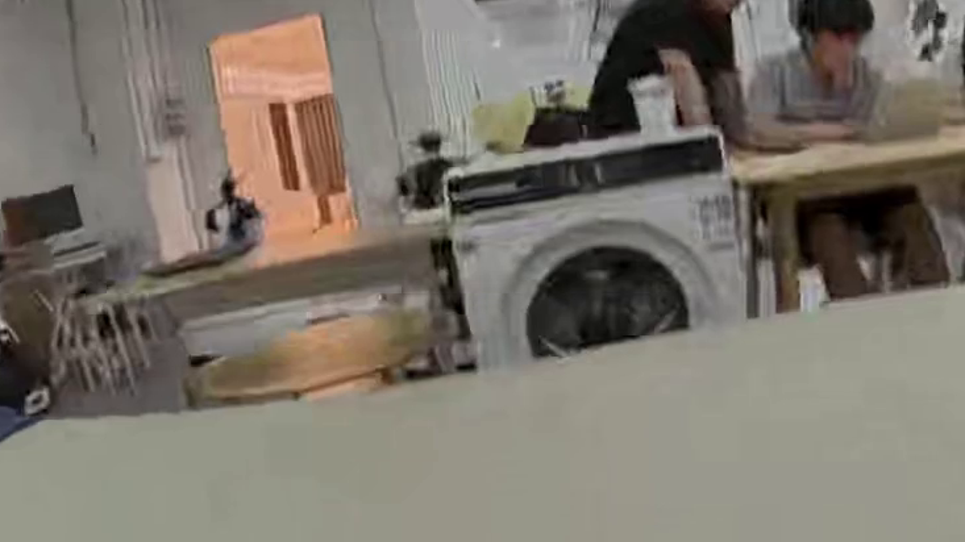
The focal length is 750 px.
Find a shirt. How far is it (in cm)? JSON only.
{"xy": [662, 23], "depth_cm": 215.8}
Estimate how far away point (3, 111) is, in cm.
471.9
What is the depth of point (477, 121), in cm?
773.1
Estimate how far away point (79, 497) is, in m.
0.781
